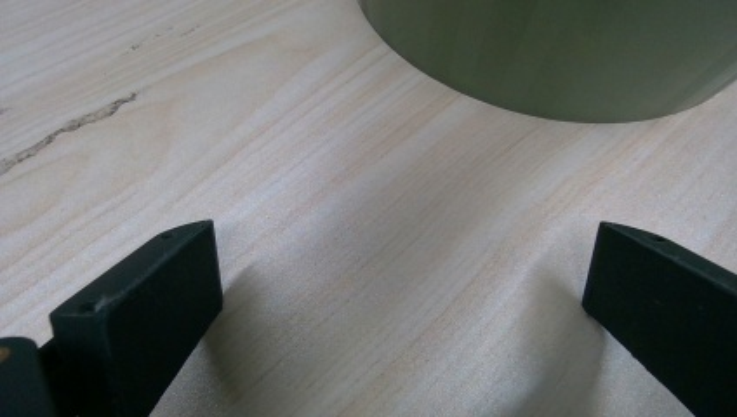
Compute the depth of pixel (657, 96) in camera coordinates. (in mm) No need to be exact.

113 millimetres

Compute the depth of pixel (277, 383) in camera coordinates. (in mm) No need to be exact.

88 millimetres

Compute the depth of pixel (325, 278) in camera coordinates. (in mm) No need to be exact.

99 millimetres

